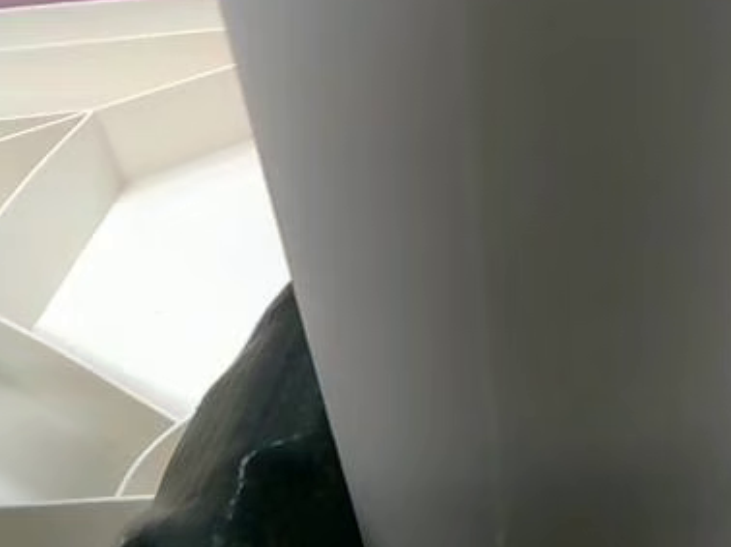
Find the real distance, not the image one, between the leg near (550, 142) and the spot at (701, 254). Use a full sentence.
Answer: The distance separating the leg near (550, 142) and the spot at (701, 254) is roughly 0.6 in.
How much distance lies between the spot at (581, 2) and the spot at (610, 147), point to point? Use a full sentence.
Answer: The direct distance between the spot at (581, 2) and the spot at (610, 147) works out to 0.4 in.
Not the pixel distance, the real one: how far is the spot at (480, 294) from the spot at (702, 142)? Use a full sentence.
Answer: distance from the spot at (480, 294) to the spot at (702, 142) is roughly 0.9 in
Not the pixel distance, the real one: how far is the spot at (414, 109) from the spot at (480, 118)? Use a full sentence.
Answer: The spot at (414, 109) and the spot at (480, 118) sit about 0.2 in from each other.
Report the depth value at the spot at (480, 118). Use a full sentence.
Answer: The camera sees the spot at (480, 118) at a depth of 2.4 in.
